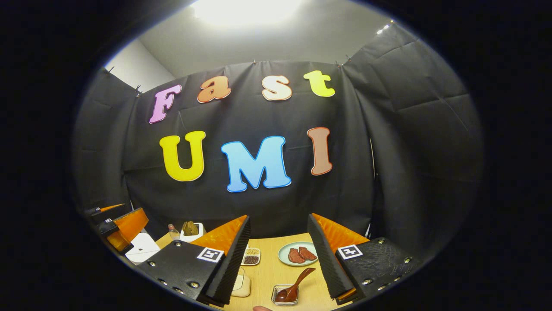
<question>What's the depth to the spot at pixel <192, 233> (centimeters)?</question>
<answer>46.6 cm</answer>
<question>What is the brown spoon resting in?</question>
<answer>The brown spoon is resting in a small square dish.</answer>
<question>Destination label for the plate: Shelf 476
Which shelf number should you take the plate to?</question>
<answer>Shelf 476</answer>
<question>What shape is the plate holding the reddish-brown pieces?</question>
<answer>The plate is rounded.</answer>
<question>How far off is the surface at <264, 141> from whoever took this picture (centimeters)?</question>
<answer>73.8 cm</answer>
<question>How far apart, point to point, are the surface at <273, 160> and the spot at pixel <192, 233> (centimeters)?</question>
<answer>60.1 cm</answer>
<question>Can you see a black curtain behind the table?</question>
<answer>Yes, a black curtain hangs behind the table.</answer>
